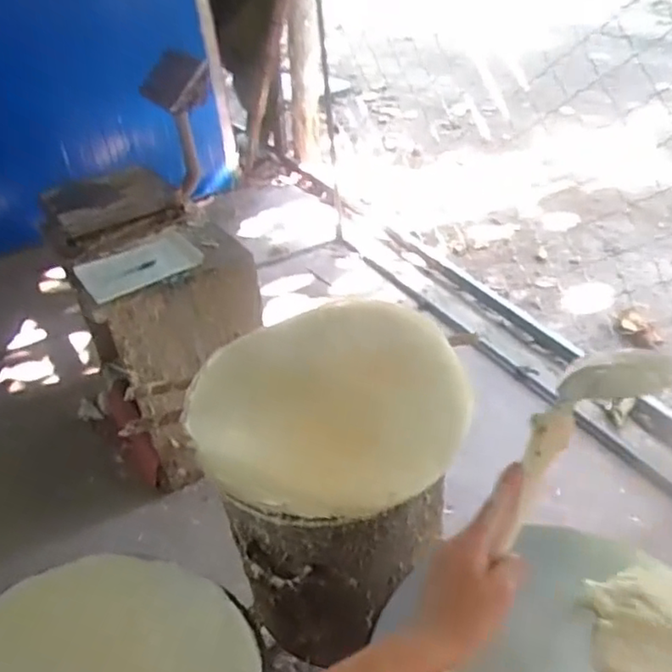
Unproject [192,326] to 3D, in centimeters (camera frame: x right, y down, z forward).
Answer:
(-37.9, -2.6, 163.9)

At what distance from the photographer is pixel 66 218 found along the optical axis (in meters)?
1.649

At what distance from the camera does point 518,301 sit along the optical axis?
263.8 cm

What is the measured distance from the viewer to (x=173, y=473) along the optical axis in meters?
1.843

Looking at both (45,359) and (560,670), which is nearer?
(560,670)

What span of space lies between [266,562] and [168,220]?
118.1cm

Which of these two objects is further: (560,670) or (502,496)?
(560,670)

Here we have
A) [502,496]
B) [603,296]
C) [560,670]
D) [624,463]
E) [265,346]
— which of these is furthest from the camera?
[603,296]

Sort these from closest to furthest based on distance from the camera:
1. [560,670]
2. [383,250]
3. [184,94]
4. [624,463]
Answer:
[560,670] → [184,94] → [624,463] → [383,250]

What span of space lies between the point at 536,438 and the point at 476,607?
0.440ft

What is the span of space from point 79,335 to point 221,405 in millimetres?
1979

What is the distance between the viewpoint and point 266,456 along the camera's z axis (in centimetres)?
80.8

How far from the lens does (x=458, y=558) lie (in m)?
0.451

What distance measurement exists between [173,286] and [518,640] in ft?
4.002

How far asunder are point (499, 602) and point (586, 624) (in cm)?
26.8

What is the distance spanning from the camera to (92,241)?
5.781ft

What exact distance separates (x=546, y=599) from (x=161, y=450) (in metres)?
1.372

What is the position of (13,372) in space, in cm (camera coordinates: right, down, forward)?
(-129.4, 14.8, 249.4)

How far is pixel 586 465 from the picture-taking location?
180.6 cm

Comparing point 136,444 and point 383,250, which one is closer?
point 136,444

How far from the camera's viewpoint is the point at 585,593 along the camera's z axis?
0.662 meters

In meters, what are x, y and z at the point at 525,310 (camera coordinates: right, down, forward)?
(0.783, -0.103, 2.567)

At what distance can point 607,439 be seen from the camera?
1874 millimetres
